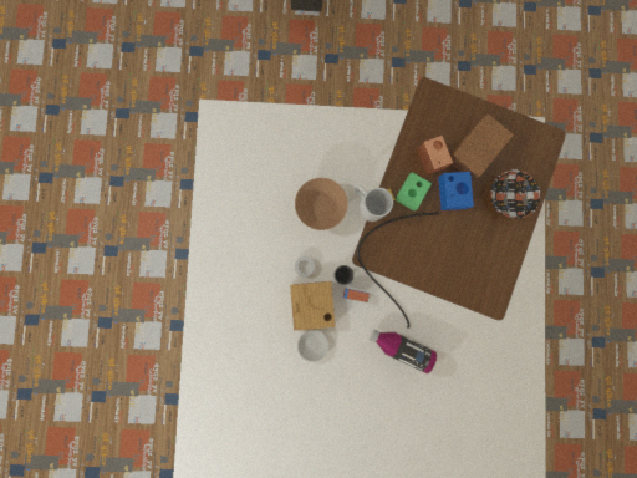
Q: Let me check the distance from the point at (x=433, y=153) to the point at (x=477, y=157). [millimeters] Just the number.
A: 117
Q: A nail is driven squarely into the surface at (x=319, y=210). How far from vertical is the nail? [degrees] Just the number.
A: 0
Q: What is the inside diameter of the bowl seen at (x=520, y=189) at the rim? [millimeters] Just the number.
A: 121
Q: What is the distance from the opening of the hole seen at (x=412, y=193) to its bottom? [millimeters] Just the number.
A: 17
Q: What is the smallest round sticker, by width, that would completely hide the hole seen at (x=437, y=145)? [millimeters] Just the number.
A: 24
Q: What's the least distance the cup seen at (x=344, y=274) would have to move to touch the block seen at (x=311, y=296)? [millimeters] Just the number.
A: 10
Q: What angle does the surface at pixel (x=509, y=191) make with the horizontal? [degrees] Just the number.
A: 0
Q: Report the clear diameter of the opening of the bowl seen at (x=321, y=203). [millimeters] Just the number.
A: 127
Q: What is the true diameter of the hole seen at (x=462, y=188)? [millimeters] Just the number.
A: 33
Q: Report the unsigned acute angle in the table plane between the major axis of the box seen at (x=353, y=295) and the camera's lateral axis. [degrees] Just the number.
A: 11
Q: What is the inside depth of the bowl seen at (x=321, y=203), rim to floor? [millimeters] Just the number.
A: 52
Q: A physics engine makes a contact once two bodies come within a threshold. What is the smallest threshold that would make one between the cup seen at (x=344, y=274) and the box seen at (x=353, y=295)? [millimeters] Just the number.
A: 11
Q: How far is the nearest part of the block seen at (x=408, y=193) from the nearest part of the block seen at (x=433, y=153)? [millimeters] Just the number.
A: 23
